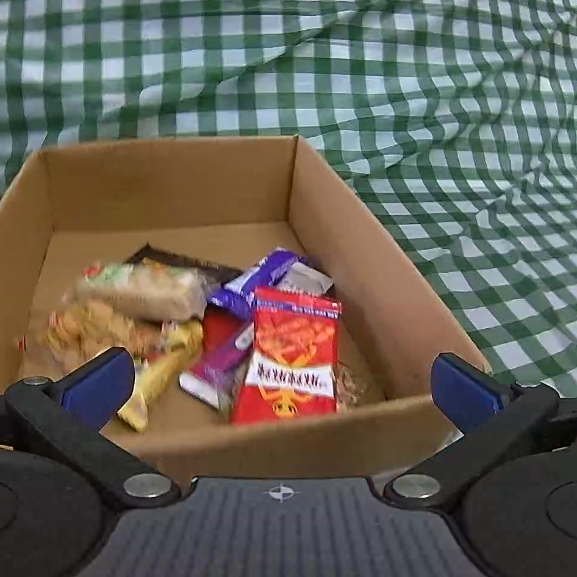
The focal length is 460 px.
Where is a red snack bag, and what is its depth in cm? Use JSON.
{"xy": [288, 380], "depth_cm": 27.2}
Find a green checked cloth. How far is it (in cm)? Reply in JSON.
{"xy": [471, 89], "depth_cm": 72.6}
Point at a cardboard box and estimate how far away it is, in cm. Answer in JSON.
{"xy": [217, 199], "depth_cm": 48.5}
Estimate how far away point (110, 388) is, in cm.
11.1
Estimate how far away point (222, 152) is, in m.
0.455
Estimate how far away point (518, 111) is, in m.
0.773
